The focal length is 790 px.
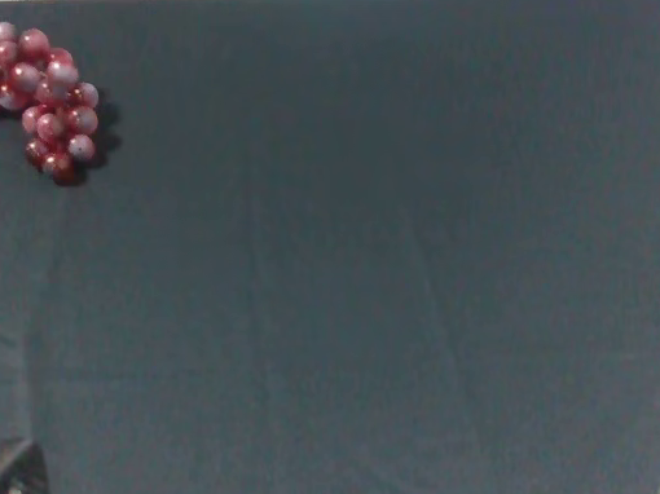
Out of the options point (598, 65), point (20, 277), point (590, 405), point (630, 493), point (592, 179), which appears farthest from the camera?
point (598, 65)

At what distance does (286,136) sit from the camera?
547 mm

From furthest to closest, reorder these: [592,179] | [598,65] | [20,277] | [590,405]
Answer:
[598,65] → [592,179] → [20,277] → [590,405]

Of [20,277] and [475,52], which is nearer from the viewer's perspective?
[20,277]

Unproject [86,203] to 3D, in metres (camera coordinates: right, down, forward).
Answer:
(-0.155, -0.027, 0.503)

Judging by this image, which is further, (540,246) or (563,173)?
(563,173)

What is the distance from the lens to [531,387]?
42.0 centimetres

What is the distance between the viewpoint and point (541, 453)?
15.60 inches

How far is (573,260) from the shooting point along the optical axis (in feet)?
1.567

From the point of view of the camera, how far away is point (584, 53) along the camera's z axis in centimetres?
61.4

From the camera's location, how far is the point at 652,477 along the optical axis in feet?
1.275

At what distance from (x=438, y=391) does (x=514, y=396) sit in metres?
0.040

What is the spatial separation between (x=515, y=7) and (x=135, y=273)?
0.390 metres

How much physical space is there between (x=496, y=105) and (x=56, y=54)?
308mm

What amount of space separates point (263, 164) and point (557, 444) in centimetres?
25.7

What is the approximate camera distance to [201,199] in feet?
1.660

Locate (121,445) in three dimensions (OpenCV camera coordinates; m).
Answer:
(-0.105, 0.100, 0.395)

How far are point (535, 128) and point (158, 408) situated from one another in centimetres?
32.1

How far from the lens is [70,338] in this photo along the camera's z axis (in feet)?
1.430

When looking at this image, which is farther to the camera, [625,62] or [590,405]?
[625,62]

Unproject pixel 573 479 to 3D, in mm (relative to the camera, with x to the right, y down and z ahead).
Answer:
(119, 114, 388)

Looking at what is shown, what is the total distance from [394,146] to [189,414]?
237mm

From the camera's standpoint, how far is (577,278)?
0.469 meters
